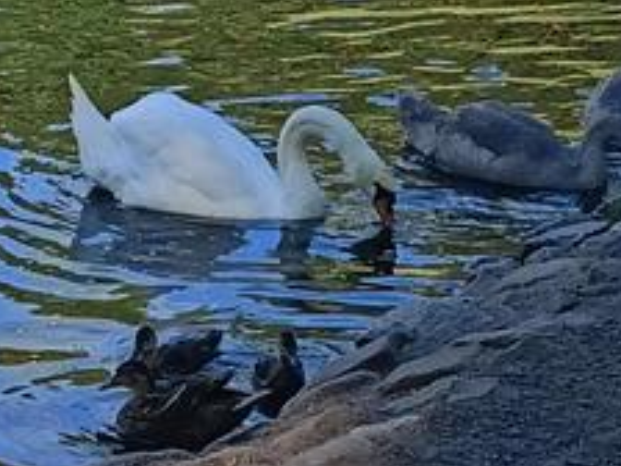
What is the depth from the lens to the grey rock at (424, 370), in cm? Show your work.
Edges: (380, 390), (479, 347)
True size across the line of sight ~ 26.7 cm
Size in the image = sqrt((479 - 380)**2 + (390 - 347)**2) = 108 px
Focal length ~ 2700 px
Depth = focal length * true size / size in the image = 2700 * 26.7 / 108 = 667.5 cm
